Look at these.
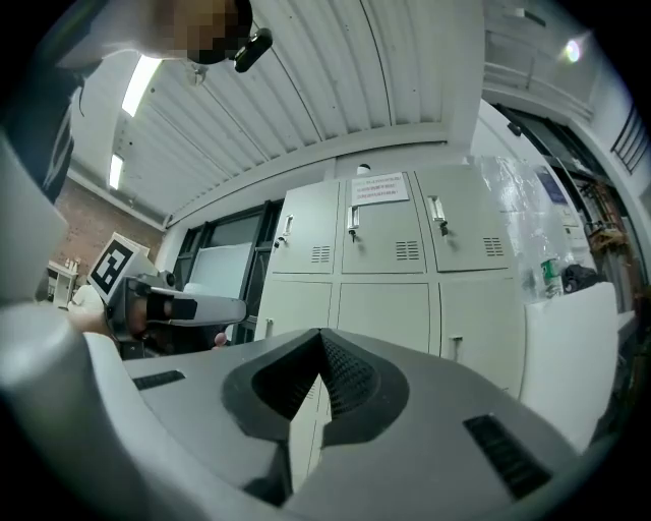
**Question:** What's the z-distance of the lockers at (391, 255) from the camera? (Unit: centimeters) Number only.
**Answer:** 45.3

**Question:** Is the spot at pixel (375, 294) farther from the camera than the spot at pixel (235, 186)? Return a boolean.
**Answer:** false

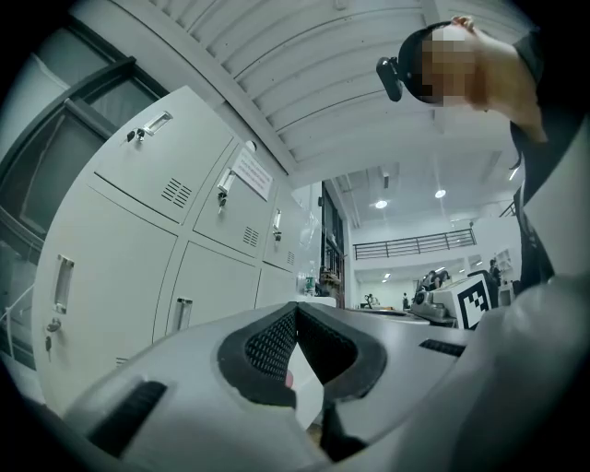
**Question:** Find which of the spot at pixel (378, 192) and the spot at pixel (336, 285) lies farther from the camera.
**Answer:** spot at pixel (378, 192)

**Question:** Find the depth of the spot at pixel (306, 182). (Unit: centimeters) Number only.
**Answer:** 172.6

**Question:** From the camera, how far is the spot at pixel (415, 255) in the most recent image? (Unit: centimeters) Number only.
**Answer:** 475.0

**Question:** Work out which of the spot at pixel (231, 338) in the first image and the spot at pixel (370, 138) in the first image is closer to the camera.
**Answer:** spot at pixel (370, 138) in the first image

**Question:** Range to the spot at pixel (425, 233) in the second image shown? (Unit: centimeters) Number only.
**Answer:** 463.8

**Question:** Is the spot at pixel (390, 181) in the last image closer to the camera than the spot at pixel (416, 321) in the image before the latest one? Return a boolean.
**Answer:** false

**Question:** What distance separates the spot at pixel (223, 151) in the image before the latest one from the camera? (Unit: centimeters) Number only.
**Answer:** 146.9

